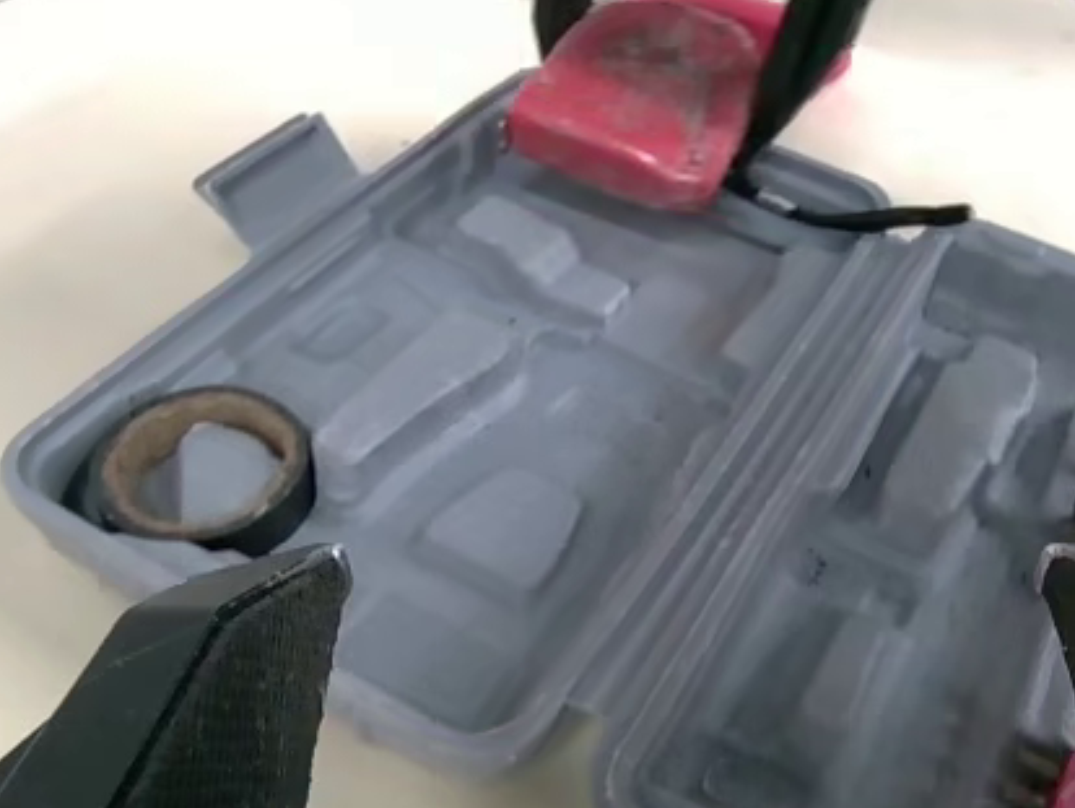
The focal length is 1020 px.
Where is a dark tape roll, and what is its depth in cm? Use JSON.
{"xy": [149, 435], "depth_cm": 21.1}
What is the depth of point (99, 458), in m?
0.204
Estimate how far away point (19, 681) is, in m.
0.181
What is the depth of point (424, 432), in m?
0.221
